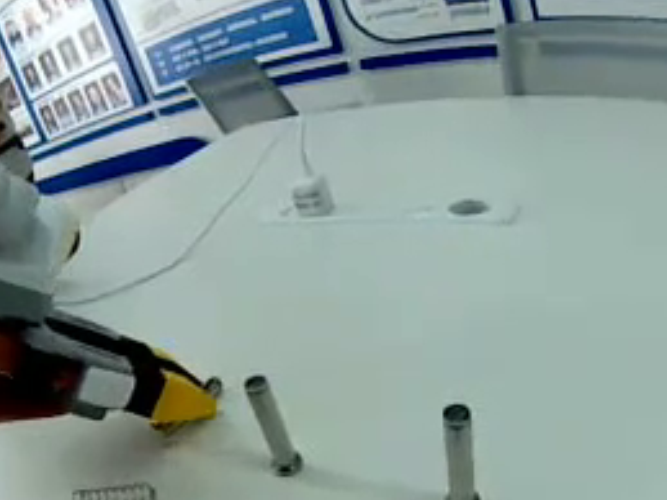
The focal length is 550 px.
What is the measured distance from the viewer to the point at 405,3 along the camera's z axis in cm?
207.1

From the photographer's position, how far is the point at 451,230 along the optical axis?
0.485 m

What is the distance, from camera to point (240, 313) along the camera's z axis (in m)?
0.434

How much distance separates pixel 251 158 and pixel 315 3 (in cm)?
160.0

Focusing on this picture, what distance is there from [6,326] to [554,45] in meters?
1.022

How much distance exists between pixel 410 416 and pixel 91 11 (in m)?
3.174

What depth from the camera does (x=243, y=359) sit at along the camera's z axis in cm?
37.1

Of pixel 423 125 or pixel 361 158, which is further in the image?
pixel 423 125

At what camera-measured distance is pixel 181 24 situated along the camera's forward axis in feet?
8.352

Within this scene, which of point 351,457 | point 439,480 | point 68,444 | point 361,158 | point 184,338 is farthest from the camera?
point 361,158

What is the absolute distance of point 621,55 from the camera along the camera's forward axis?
0.882 meters

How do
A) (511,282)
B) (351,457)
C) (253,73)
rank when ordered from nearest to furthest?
(351,457)
(511,282)
(253,73)

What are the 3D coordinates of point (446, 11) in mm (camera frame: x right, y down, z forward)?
(463, -980, 2013)

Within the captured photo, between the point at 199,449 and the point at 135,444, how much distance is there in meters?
0.051

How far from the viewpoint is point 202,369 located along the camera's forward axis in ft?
1.216

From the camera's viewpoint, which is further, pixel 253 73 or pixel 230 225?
pixel 253 73

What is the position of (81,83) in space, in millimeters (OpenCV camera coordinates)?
(-1487, -1118, 3017)

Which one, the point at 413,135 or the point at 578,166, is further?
the point at 413,135

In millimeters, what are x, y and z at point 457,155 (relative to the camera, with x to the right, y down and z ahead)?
(159, -127, 688)

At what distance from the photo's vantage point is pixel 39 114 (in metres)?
3.304

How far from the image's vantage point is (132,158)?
3165mm

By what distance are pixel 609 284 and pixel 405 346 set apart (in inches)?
6.26

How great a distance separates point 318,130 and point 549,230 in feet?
2.141
